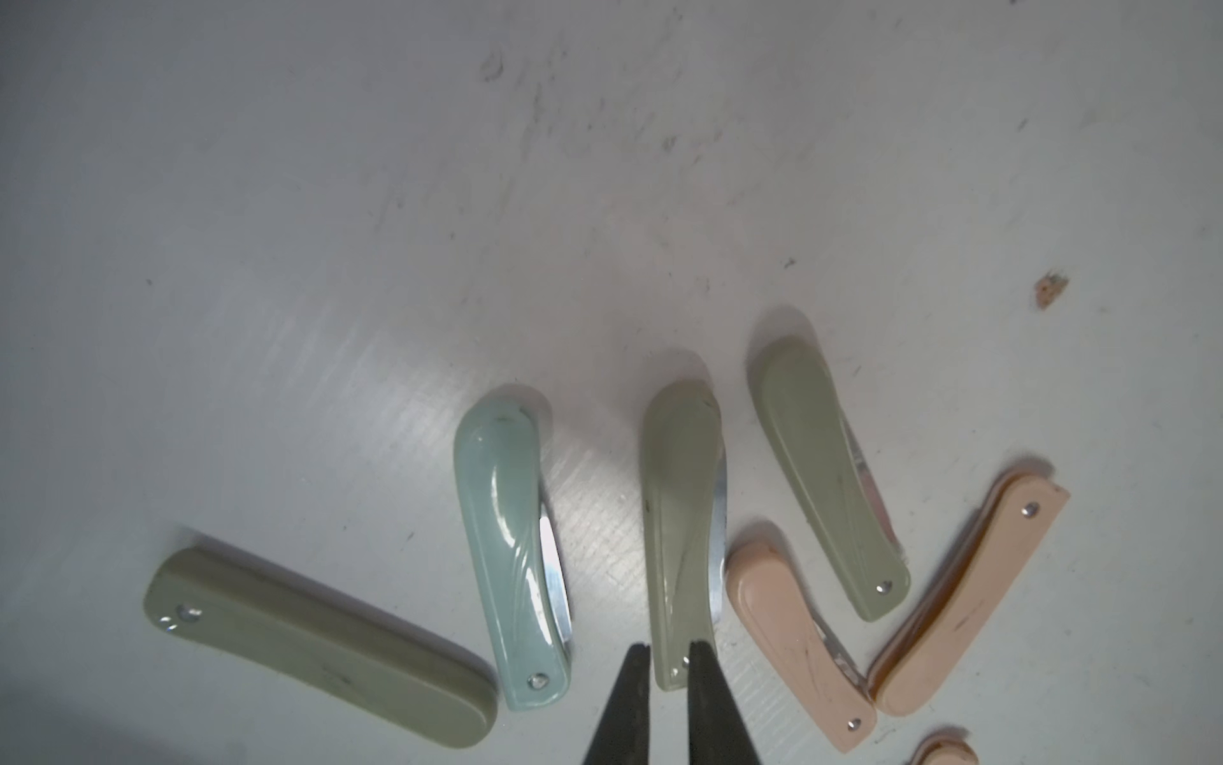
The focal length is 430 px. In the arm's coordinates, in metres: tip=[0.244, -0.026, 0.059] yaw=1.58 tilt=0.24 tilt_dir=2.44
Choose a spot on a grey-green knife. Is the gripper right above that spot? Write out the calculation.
Grey-green knife: at (683, 530)
Spot straight below the gripper: (619, 534)
Gap right in the image ≈ 0.018 m
Gap up in the image ≈ 0.005 m
Image right, in the arm's axes = (cos(yaw), sin(yaw)) = (cos(1.58), sin(1.58)) = (-0.009, 1.000)
Image up, in the arm's axes = (-sin(yaw), cos(yaw)) = (-1.000, -0.009)
Move = gap right × image right + gap up × image up = 0.018 × (-0.009, 1.000) + 0.005 × (-1.000, -0.009) = (-0.005, 0.018) m
Goal = tip + move = (0.244, -0.026) + (-0.005, 0.018) = (0.239, -0.008) m
Length of the move = √((-0.005)² + 0.018²) = 0.019 m
Lined up (within 0.02 m)? 0.019 < 0.02, so yes
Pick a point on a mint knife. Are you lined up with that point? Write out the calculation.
Mint knife: at (511, 549)
Spot straight below the gripper: (619, 534)
Gap right in the image ≈ -0.033 m
Gap up in the image ≈ 0.000 m
Image right, in the arm's axes = (cos(yaw), sin(yaw)) = (cos(1.58), sin(1.58)) = (-0.009, 1.000)
Image up, in the arm's axes = (-sin(yaw), cos(yaw)) = (-1.000, -0.009)
Move = gap right × image right + gap up × image up = -0.033 × (-0.009, 1.000) + 0.000 × (-1.000, -0.009) = (0.000, -0.033) m
Goal = tip + move = (0.244, -0.026) + (0.000, -0.033) = (0.244, -0.059) m
Length of the move = √(0.000² + (-0.033)²) = 0.033 m
Lined up (within 0.02 m)? 0.033 ≥ 0.02, so no
